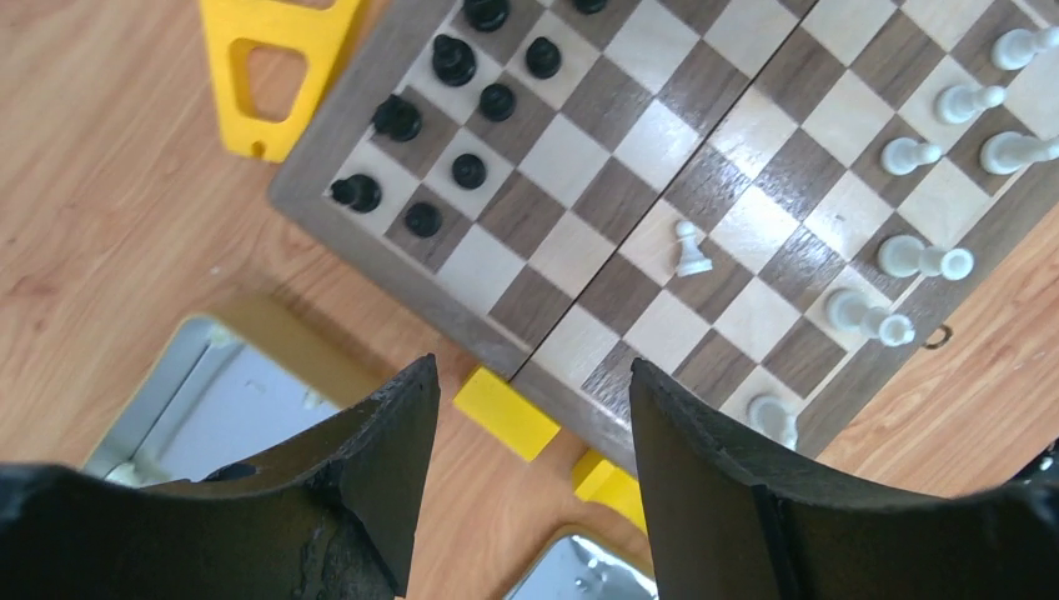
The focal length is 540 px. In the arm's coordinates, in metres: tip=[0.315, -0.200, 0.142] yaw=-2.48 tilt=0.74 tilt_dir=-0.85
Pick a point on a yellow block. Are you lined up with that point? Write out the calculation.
Yellow block: pixel (491, 403)
Spot straight below the gripper: (546, 309)
Offset right in the picture ≈ -0.026 m
Offset up in the picture ≈ -0.047 m
Picture right, in the arm's axes = (cos(yaw), sin(yaw)) = (cos(-2.48), sin(-2.48)) = (-0.789, -0.614)
Picture up, in the arm's axes = (-sin(yaw), cos(yaw)) = (0.614, -0.789)
Move = offset right × picture right + offset up × picture up = -0.026 × (-0.789, -0.614) + (-0.047) × (0.614, -0.789) = (-0.008, 0.053) m
Target = tip + move = (0.315, -0.200) + (-0.008, 0.053) = (0.307, -0.147) m
Distance to move = √((-0.008)² + 0.053²) = 0.054 m
Lined up (within 0.02 m)? 0.054 ≥ 0.02, so no
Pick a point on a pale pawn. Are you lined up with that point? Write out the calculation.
Pale pawn: pixel (906, 155)
Spot straight below the gripper: (546, 309)
Offset right in the picture ≈ 0.153 m
Offset up in the picture ≈ 0.071 m
Picture right, in the arm's axes = (cos(yaw), sin(yaw)) = (cos(-2.48), sin(-2.48)) = (-0.789, -0.614)
Picture up, in the arm's axes = (-sin(yaw), cos(yaw)) = (0.614, -0.789)
Move = offset right × picture right + offset up × picture up = 0.153 × (-0.789, -0.614) + 0.071 × (0.614, -0.789) = (-0.077, -0.150) m
Target = tip + move = (0.315, -0.200) + (-0.077, -0.150) = (0.238, -0.350) m
Distance to move = √((-0.077)² + (-0.150)²) = 0.169 m
Lined up (within 0.02 m)? 0.169 ≥ 0.02, so no
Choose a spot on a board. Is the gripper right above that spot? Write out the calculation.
Board: pixel (718, 111)
Spot straight below the gripper: (546, 309)
Offset right in the picture ≈ 0.074 m
Offset up in the picture ≈ 0.090 m
Picture right, in the arm's axes = (cos(yaw), sin(yaw)) = (cos(-2.48), sin(-2.48)) = (-0.789, -0.614)
Picture up, in the arm's axes = (-sin(yaw), cos(yaw)) = (0.614, -0.789)
Move = offset right × picture right + offset up × picture up = 0.074 × (-0.789, -0.614) + 0.090 × (0.614, -0.789) = (-0.003, -0.116) m
Target = tip + move = (0.315, -0.200) + (-0.003, -0.116) = (0.312, -0.316) m
Distance to move = √((-0.003)² + (-0.116)²) = 0.116 m
Lined up (within 0.02 m)? 0.116 ≥ 0.02, so no
